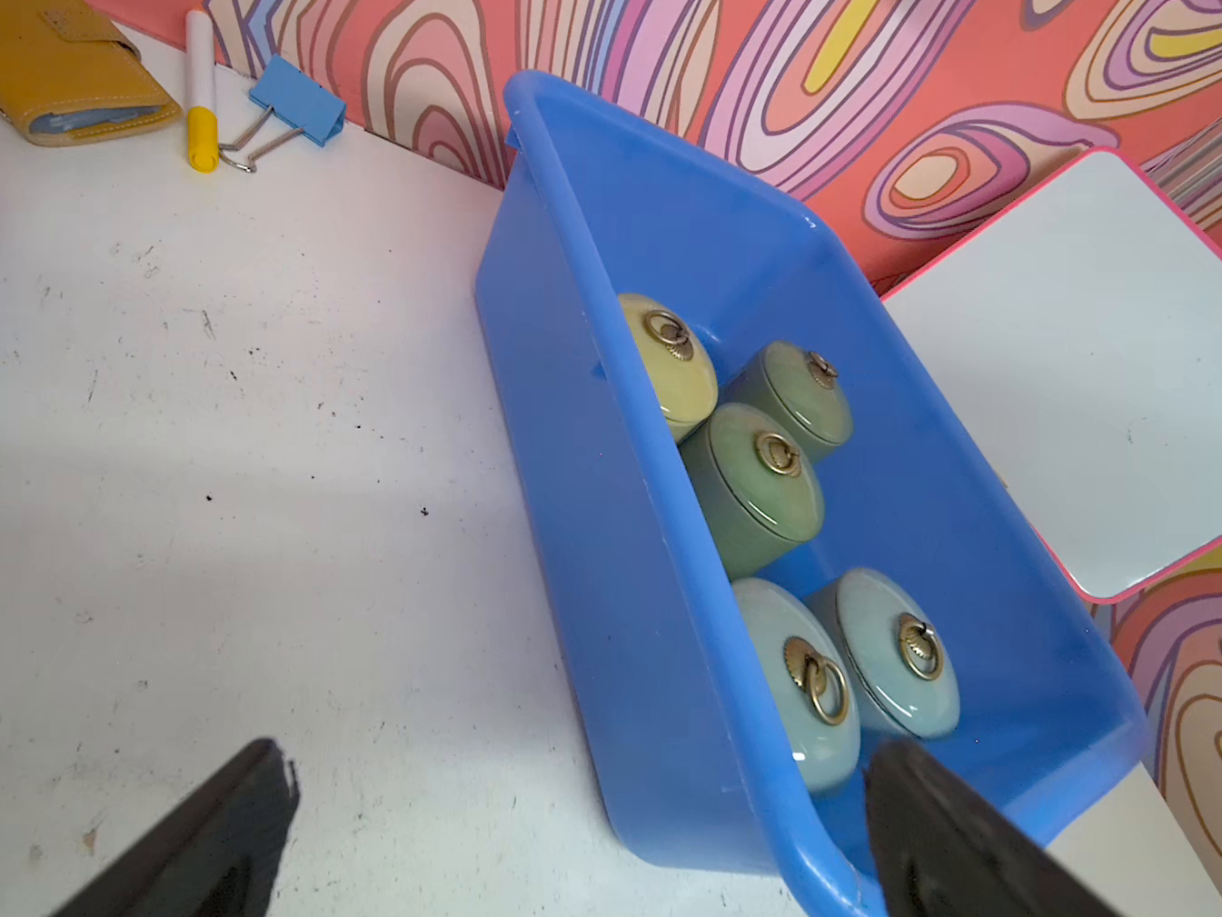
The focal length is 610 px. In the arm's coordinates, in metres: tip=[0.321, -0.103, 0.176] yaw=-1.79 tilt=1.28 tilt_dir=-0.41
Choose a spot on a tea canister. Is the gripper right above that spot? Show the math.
Tea canister: pixel (800, 660)
Going straight down, the gripper lands at: (312, 915)
Offset right in the picture ≈ 0.141 m
Offset up in the picture ≈ 0.074 m
Picture right, in the arm's axes = (cos(yaw), sin(yaw)) = (cos(-1.79), sin(-1.79)) = (-0.217, -0.976)
Picture up, in the arm's axes = (-sin(yaw), cos(yaw)) = (0.976, -0.217)
Move = offset right × picture right + offset up × picture up = 0.141 × (-0.217, -0.976) + 0.074 × (0.976, -0.217) = (0.042, -0.154) m
New position = tip + move = (0.321, -0.103) + (0.042, -0.154) = (0.363, -0.257) m
Length of the move = √(0.042² + (-0.154)²) = 0.160 m
Lined up (within 0.02 m)? 0.160 ≥ 0.02, so no
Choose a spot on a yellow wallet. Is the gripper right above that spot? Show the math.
Yellow wallet: pixel (43, 54)
Going straight down, the gripper lands at: (312, 915)
Offset right in the picture ≈ -0.227 m
Offset up in the picture ≈ 0.304 m
Picture right, in the arm's axes = (cos(yaw), sin(yaw)) = (cos(-1.79), sin(-1.79)) = (-0.217, -0.976)
Picture up, in the arm's axes = (-sin(yaw), cos(yaw)) = (0.976, -0.217)
Move = offset right × picture right + offset up × picture up = -0.227 × (-0.217, -0.976) + 0.304 × (0.976, -0.217) = (0.346, 0.156) m
New position = tip + move = (0.321, -0.103) + (0.346, 0.156) = (0.667, 0.053) m
Length of the move = √(0.346² + 0.156²) = 0.380 m
Lined up (within 0.02 m)? 0.380 ≥ 0.02, so no
